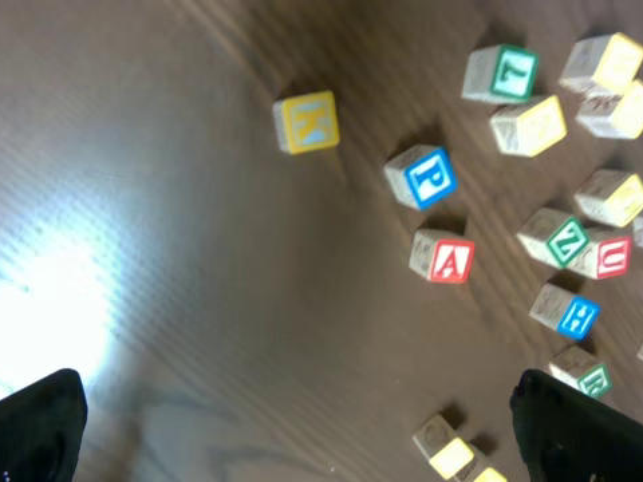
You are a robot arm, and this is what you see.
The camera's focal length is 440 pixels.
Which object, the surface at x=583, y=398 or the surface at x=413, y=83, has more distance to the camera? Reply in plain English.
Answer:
Looking at the surface at x=583, y=398 and the surface at x=413, y=83, the one further back is the surface at x=413, y=83.
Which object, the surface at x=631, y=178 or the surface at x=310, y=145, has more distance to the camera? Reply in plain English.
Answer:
Looking at the surface at x=631, y=178 and the surface at x=310, y=145, the one further back is the surface at x=631, y=178.
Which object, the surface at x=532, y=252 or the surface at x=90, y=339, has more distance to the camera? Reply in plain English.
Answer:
Looking at the surface at x=532, y=252 and the surface at x=90, y=339, the one further back is the surface at x=532, y=252.
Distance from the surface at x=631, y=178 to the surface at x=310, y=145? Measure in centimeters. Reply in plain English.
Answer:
The distance from the surface at x=310, y=145 to the surface at x=631, y=178 is 24.2 centimeters.
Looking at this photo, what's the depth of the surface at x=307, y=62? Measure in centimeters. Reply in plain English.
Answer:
Measured from the camera, the surface at x=307, y=62 is 26.8 centimeters away.
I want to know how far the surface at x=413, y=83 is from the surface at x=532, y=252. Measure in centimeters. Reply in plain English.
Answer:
The surface at x=532, y=252 lies at a distance from the surface at x=413, y=83 of about 16.3 centimeters.
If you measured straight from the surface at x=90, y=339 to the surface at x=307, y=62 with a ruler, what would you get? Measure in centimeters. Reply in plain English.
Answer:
distance from the surface at x=90, y=339 to the surface at x=307, y=62 is roughly 22.7 centimeters
